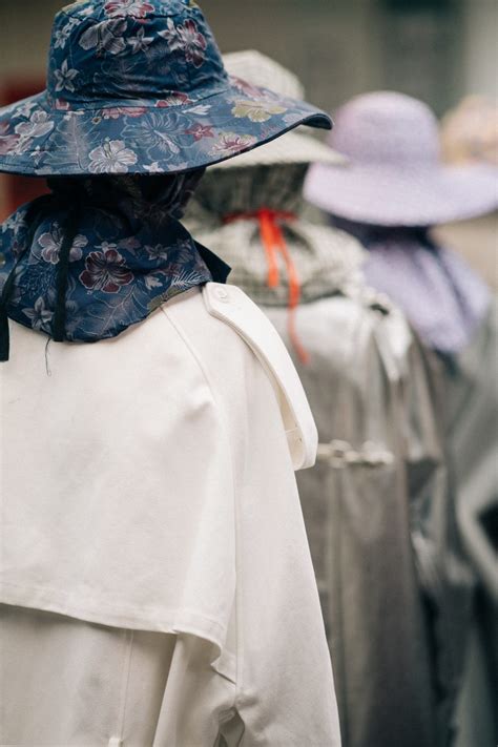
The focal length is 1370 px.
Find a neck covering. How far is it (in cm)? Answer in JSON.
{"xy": [273, 240], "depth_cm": 179.8}
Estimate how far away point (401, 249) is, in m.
2.189
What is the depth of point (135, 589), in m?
1.307
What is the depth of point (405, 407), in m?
1.908
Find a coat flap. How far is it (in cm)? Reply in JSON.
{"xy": [271, 362], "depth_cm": 133.1}
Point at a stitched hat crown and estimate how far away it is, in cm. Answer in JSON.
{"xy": [387, 130], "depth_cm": 220.4}
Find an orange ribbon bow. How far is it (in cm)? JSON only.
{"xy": [272, 261], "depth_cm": 177.3}
